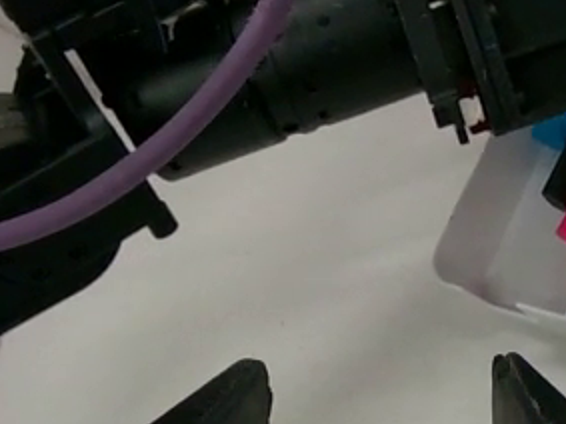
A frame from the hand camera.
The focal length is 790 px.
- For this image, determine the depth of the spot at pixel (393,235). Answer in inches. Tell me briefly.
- Looking through the camera, the spot at pixel (393,235) is about 17.5 inches away.
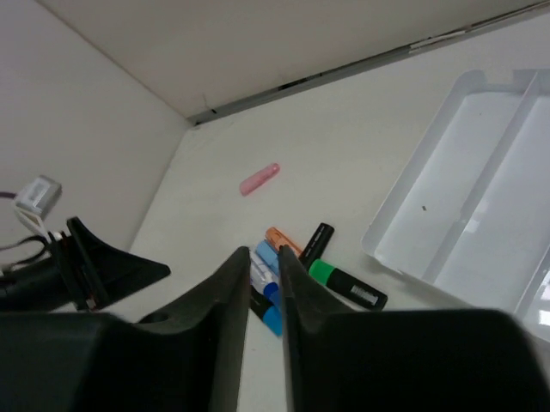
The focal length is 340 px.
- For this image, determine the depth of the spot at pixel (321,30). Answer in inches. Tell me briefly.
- Looking through the camera, the spot at pixel (321,30) is about 23.0 inches away.
